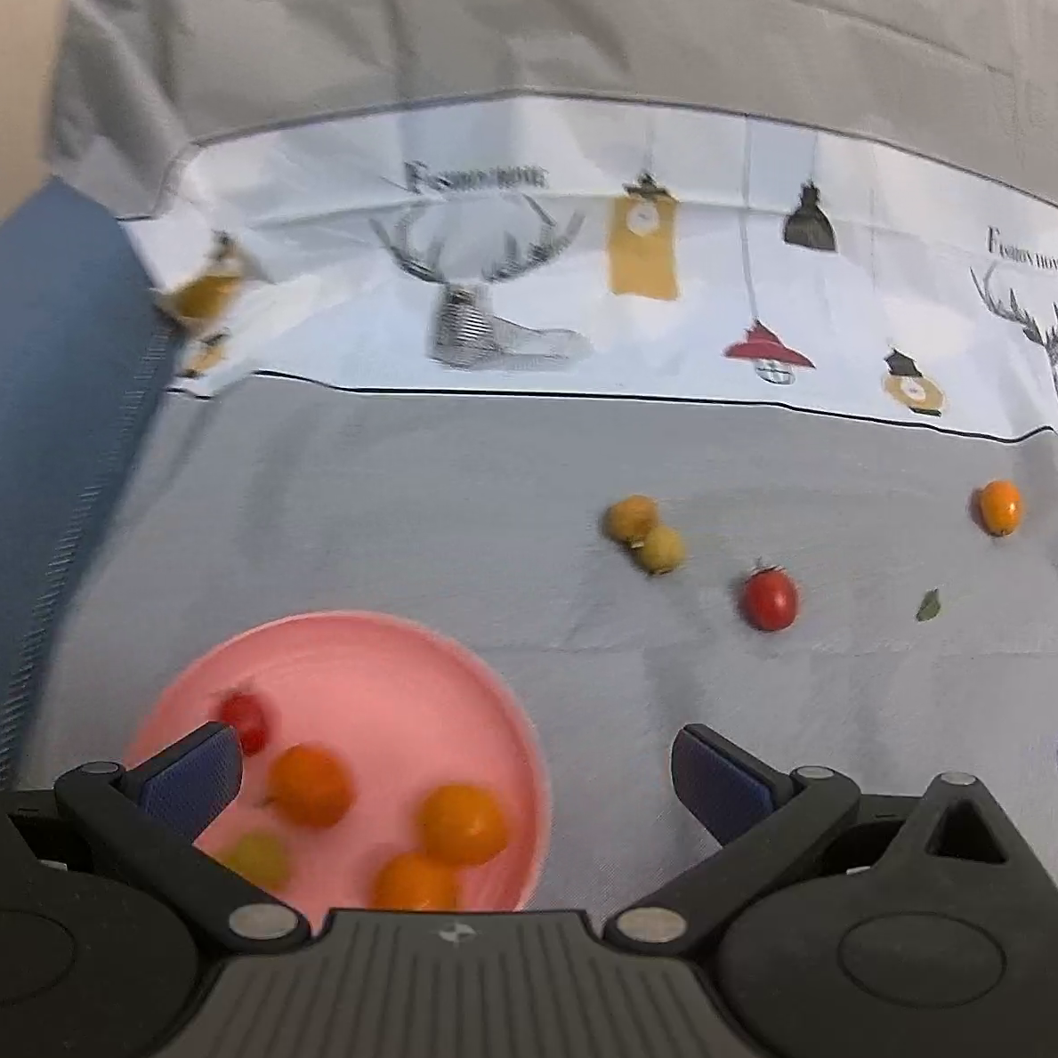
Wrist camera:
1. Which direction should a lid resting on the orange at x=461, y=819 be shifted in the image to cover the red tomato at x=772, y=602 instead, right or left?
Right
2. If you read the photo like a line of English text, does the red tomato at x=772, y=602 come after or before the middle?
After
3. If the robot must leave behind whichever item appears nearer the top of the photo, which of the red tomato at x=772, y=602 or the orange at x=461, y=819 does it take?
The orange
